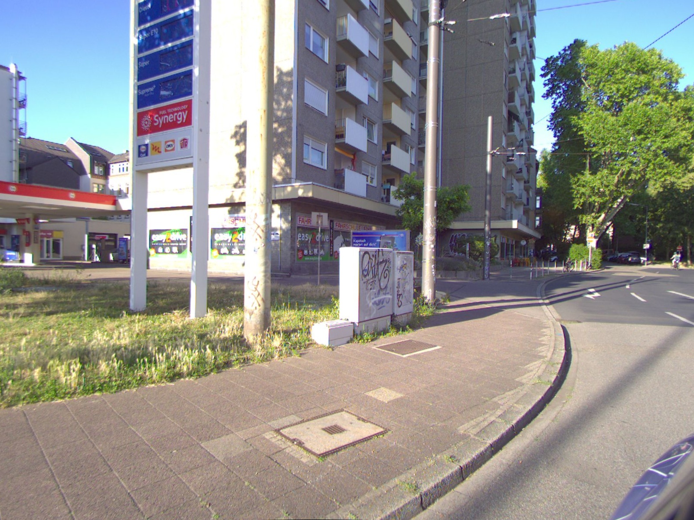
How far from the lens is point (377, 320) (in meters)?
7.16

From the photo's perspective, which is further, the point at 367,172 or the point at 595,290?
the point at 367,172

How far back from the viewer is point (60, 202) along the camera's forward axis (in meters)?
23.1

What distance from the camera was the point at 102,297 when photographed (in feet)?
30.7

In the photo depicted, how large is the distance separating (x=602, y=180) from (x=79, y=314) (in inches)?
2052

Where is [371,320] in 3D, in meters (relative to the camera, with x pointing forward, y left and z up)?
(6.97, -0.38, -0.94)

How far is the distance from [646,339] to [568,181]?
48.3 meters

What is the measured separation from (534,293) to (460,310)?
8112 mm

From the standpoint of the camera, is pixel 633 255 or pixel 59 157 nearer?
pixel 633 255

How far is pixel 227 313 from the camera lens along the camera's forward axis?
752 centimetres

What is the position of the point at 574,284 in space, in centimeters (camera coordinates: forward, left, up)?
(2118, -1071, -112)

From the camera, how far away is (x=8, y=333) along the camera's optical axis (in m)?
5.39

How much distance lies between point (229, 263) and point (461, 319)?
15.6 metres

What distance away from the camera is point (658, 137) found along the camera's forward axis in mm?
44339

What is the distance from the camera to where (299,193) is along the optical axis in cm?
1945

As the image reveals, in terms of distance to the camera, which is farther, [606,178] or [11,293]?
[606,178]

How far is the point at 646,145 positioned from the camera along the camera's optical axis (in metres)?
44.3

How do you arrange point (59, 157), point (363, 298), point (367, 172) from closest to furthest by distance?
point (363, 298)
point (367, 172)
point (59, 157)

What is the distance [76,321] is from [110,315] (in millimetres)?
666

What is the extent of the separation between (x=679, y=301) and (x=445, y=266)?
986 centimetres

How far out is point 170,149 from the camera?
7513 millimetres

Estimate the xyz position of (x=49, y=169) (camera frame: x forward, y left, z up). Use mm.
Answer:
(58812, 42717, 12575)

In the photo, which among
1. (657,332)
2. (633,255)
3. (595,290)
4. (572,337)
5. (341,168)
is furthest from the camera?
(633,255)
